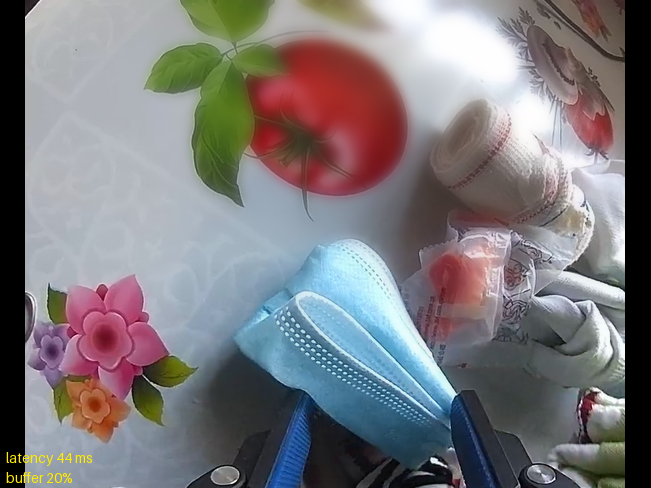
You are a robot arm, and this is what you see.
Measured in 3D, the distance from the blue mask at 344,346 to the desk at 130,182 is 8.9 cm.
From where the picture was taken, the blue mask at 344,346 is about 10.2 cm away.
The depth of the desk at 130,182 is 12.0 cm.
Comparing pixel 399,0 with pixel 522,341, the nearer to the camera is pixel 522,341.
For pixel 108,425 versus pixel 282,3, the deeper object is pixel 282,3.
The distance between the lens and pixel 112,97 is 11.8 cm.
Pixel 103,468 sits 10.6 cm from the camera.
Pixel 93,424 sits 10.7 cm from the camera.
